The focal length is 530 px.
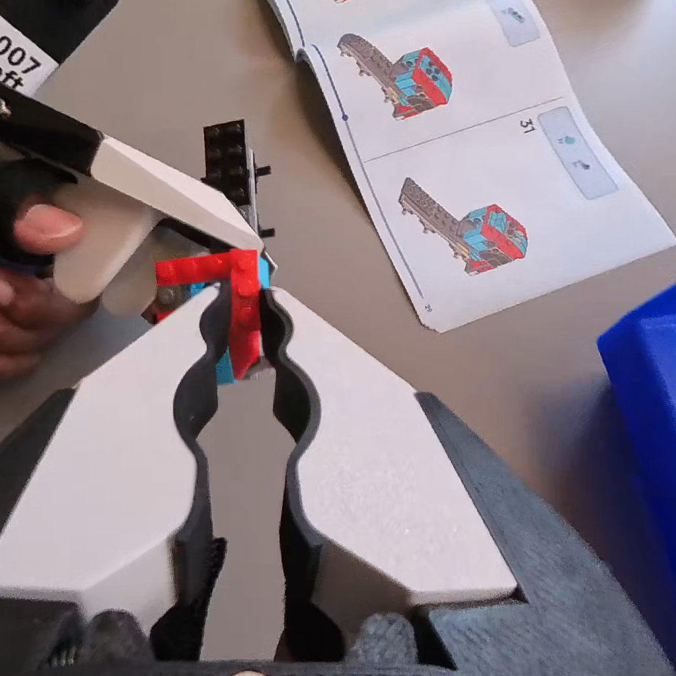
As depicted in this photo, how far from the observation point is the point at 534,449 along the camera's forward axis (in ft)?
0.82

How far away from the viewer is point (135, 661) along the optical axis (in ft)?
0.17

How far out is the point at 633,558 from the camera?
237mm

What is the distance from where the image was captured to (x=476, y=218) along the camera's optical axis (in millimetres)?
290

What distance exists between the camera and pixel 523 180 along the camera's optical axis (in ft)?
0.98

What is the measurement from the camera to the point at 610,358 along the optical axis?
0.23 metres

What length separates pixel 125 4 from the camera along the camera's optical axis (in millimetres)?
335

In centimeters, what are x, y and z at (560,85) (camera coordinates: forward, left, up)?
(31.3, -11.5, 13.6)

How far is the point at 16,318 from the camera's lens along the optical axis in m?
0.20

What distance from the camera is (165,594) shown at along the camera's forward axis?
68 millimetres

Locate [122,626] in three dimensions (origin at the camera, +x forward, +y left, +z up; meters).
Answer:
(0.056, 0.024, -0.032)

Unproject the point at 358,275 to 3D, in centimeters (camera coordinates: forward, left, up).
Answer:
(27.5, -0.7, 3.1)
